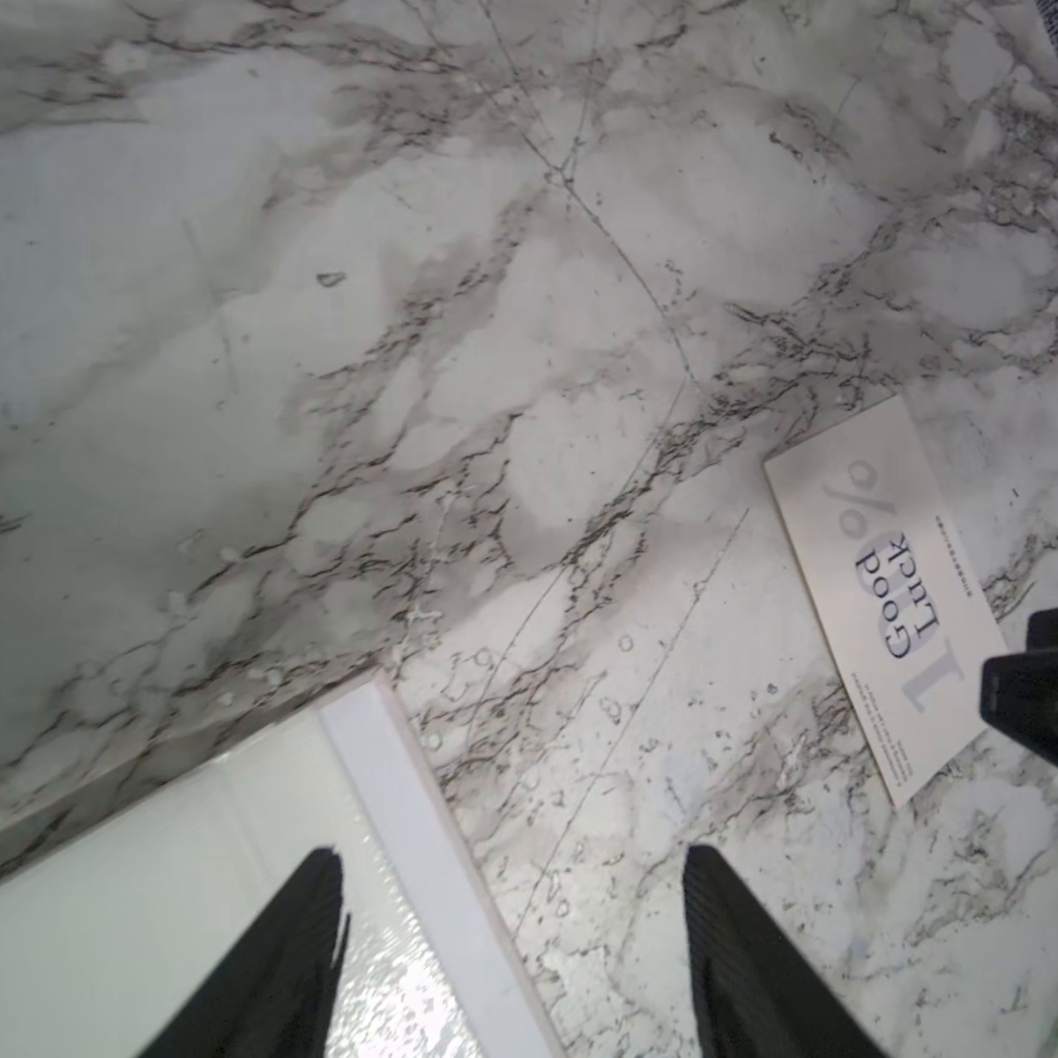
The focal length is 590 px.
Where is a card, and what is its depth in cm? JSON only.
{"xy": [911, 629], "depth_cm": 24.7}
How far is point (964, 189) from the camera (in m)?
0.286
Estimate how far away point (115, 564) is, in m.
0.158
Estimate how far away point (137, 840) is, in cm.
15.0
